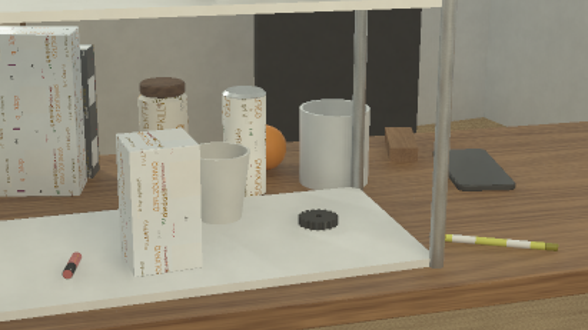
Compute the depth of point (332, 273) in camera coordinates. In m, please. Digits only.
1.016

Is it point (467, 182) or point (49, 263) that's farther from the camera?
point (467, 182)

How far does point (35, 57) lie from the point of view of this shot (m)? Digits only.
1.197

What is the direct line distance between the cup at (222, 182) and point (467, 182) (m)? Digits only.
0.346

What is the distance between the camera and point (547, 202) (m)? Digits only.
1.238

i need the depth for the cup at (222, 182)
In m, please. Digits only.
1.114

